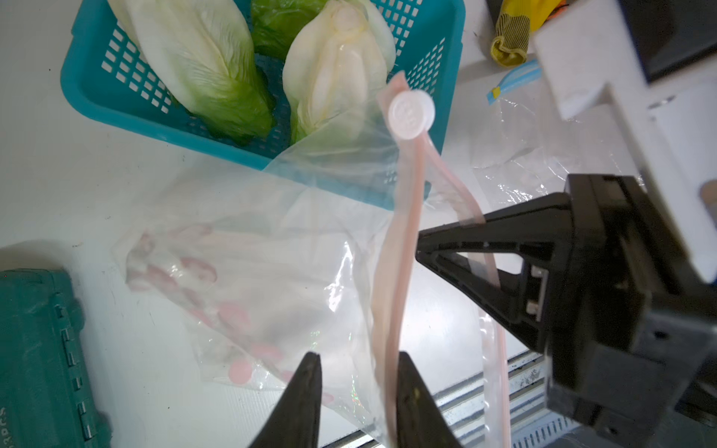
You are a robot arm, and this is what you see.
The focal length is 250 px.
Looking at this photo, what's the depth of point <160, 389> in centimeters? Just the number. 29.9
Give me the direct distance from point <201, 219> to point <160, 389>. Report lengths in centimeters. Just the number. 19.6
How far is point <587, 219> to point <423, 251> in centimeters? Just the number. 8.2
